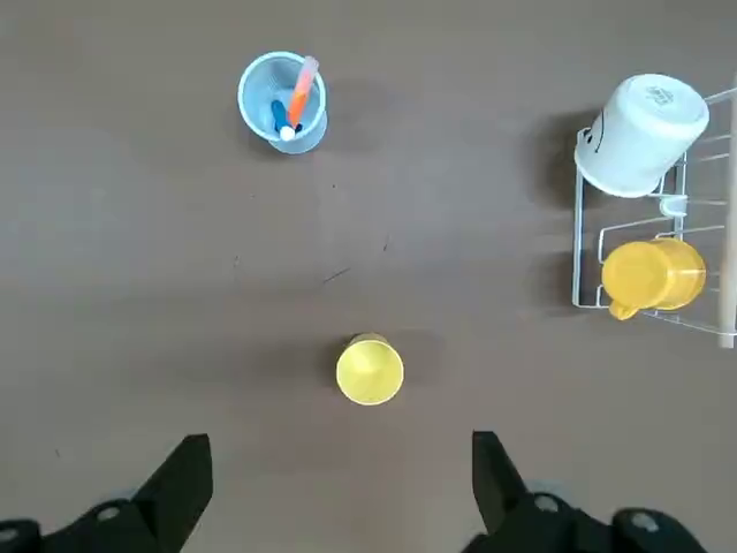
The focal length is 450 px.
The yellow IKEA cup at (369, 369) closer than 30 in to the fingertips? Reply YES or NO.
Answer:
YES
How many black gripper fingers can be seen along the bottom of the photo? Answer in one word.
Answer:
Two
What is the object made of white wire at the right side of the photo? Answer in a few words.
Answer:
A dish rack
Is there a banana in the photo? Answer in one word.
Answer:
No
